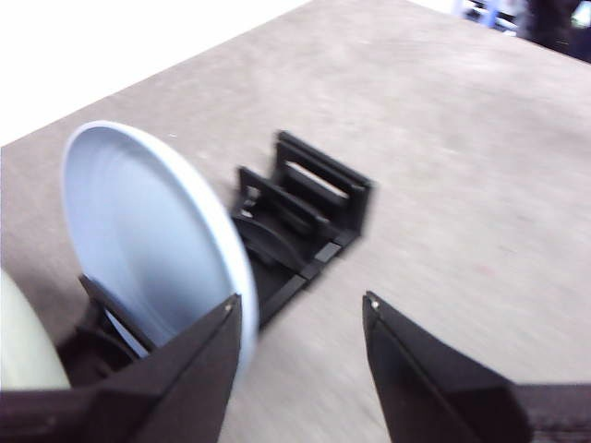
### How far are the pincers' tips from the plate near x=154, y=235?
Something like 8.0 inches.

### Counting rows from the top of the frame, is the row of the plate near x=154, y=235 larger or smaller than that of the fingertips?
The row number is smaller for the plate near x=154, y=235.

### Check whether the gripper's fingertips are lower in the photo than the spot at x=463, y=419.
No.

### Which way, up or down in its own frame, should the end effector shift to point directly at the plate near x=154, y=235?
Move the gripper down.

